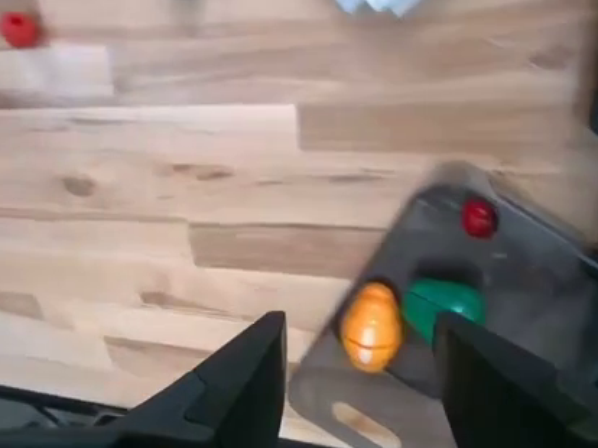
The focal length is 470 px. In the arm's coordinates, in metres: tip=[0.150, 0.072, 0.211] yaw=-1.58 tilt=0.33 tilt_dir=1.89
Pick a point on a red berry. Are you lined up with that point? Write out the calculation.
Red berry: pixel (18, 25)
Where the gripper would land: (447, 128)
Error right in the image ≈ -0.311 m
Error up in the image ≈ 0.059 m
Image right, in the arm's axes = (cos(yaw), sin(yaw)) = (cos(-1.58), sin(-1.58)) = (-0.009, -1.000)
Image up, in the arm's axes = (-sin(yaw), cos(yaw)) = (1.000, -0.009)
Move = error right * image right + error up * image up = -0.311 * (-0.009, -1.000) + 0.059 * (1.000, -0.009) = (0.062, 0.310) m
New position = tip + move = (0.150, 0.072) + (0.062, 0.310) = (0.212, 0.382) m
Length of the move = sqrt(0.062^2 + 0.310^2) = 0.316 m
Lined up (within 0.02 m)? 0.316 >= 0.02, so no
